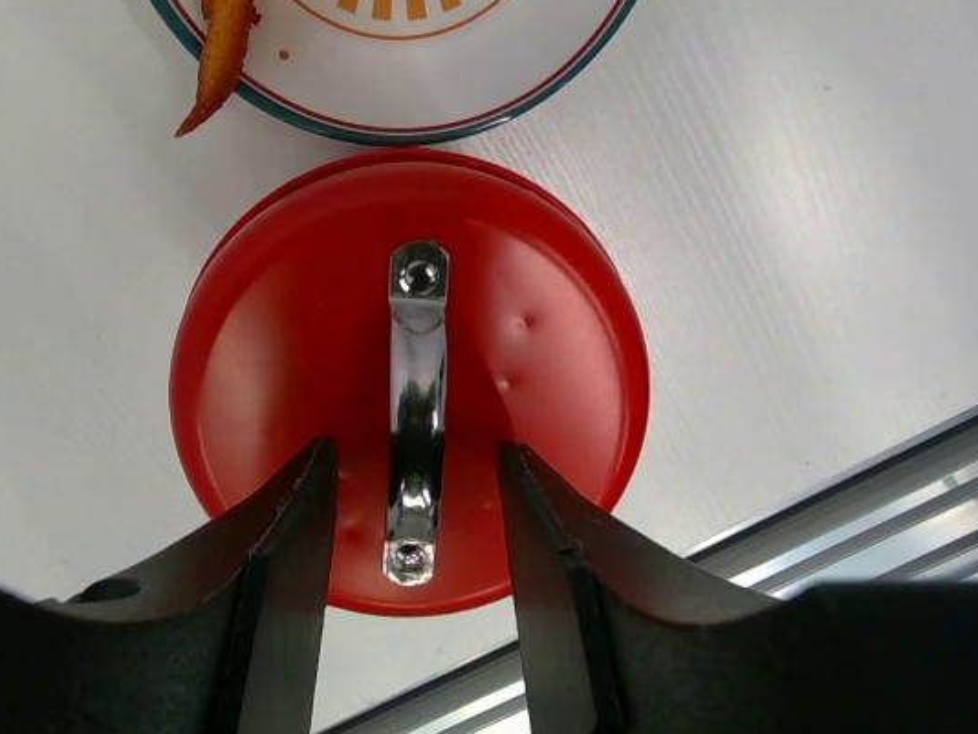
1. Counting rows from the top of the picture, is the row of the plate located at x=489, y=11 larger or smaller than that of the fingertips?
Smaller
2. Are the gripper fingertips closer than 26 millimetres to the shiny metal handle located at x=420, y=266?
No
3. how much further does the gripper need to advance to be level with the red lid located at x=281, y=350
1.7 centimetres
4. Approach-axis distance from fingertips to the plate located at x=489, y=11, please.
19.8 centimetres
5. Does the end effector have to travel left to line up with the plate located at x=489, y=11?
No
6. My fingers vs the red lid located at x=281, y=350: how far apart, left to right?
Left: 3.0 centimetres
